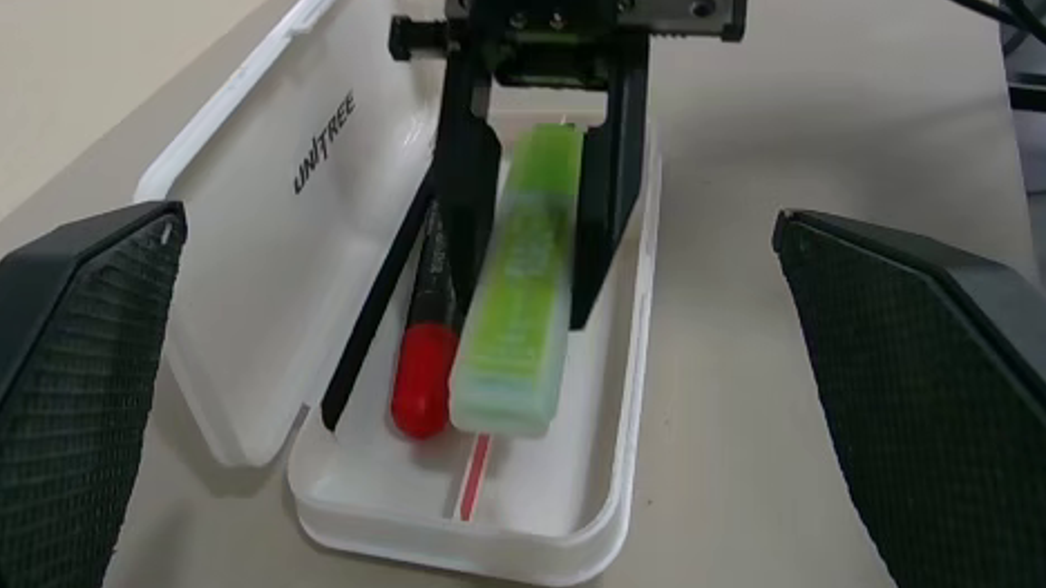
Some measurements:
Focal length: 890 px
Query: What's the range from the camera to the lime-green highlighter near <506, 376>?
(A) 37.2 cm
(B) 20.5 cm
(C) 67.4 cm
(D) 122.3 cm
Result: (B)
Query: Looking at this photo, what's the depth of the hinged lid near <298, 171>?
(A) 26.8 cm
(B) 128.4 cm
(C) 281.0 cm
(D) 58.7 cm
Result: (A)
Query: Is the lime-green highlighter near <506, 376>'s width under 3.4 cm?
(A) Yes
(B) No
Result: (A)
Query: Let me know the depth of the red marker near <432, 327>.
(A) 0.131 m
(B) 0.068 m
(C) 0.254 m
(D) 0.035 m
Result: (C)
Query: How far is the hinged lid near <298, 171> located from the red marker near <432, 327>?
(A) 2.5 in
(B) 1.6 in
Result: (A)
